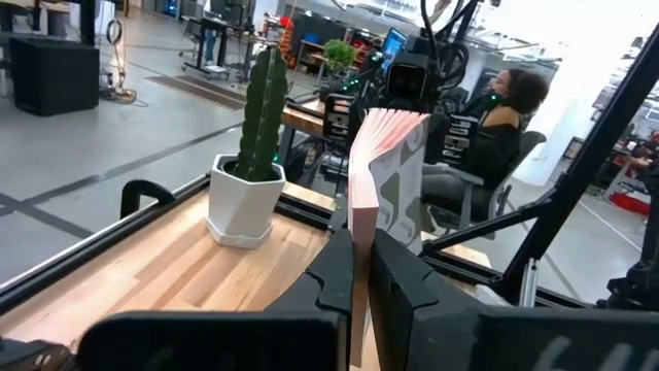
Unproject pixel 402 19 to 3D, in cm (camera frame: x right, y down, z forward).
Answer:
(99.2, -237.8, 466.6)

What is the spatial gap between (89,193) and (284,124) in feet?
4.483

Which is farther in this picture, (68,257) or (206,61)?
(206,61)

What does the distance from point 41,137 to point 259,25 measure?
12.037ft

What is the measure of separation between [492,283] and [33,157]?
2900 mm

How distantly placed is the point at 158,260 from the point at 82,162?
7.891 ft

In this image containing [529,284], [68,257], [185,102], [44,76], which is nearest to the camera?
[68,257]

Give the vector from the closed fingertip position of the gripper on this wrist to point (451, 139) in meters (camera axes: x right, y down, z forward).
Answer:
(0.139, -0.079, 0.304)

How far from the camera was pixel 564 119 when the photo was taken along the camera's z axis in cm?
446.8

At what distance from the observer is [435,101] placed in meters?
0.388

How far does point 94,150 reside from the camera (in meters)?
2.583

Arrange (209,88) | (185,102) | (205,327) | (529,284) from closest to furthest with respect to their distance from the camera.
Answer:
(205,327)
(529,284)
(185,102)
(209,88)

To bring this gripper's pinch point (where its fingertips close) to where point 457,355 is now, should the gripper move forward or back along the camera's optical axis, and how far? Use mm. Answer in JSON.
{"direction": "back", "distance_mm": 65}

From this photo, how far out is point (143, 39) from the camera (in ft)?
18.576

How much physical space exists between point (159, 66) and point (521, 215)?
5.922 metres

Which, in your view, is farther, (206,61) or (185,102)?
(206,61)

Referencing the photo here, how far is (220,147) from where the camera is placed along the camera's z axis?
335.1 centimetres

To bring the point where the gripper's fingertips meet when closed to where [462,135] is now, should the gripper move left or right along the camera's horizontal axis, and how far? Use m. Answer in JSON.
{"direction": "right", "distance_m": 0.152}

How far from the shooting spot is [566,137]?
14.863ft

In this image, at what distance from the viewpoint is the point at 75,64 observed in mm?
2926

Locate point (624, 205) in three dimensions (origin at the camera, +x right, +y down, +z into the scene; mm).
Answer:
(4562, 272, 5134)

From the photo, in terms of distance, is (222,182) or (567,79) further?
(567,79)

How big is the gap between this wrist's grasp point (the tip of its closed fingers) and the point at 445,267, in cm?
71.0

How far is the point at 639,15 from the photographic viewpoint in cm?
392.0

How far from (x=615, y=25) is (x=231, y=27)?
5.286 metres

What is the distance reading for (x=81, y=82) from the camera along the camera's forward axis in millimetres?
3047

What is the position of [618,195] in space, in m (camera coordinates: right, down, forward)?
(4.477, 0.112, 5.146)
